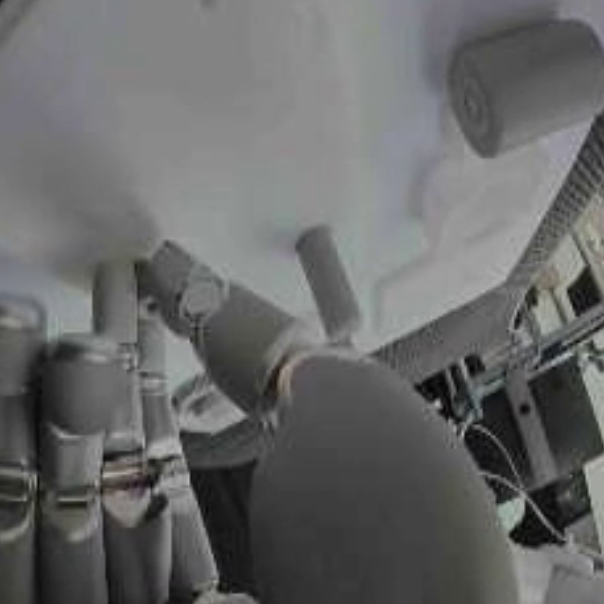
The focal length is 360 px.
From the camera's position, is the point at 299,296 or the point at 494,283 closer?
the point at 299,296

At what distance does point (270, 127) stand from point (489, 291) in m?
0.38

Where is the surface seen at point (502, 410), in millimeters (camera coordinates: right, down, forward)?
(774, 289, 1228)

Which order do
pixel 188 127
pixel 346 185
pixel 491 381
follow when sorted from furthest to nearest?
pixel 491 381 → pixel 346 185 → pixel 188 127

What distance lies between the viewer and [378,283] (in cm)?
25.3

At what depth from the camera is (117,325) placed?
106 millimetres

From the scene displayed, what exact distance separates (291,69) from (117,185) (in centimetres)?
5.8

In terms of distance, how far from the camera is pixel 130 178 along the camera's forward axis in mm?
95

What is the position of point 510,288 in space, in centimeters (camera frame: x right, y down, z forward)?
(27.4, -2.4, 43.5)

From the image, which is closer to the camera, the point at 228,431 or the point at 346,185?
the point at 346,185

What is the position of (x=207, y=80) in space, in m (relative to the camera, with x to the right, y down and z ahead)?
(-0.023, -0.048, 0.087)

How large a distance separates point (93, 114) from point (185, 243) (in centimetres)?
5.6

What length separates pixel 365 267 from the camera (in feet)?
0.74

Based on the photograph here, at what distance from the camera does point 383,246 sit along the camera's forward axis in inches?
8.42

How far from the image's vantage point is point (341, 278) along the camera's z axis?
0.478ft

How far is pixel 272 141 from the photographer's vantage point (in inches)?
4.49

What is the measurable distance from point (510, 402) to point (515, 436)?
104 mm

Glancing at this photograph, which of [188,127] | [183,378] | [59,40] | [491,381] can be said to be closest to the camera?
[59,40]

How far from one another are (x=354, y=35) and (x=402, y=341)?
351mm

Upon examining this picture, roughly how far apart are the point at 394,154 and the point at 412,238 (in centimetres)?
7.6

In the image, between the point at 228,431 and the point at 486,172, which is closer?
the point at 486,172

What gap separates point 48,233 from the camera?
0.09 metres

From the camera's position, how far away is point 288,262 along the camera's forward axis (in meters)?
0.17
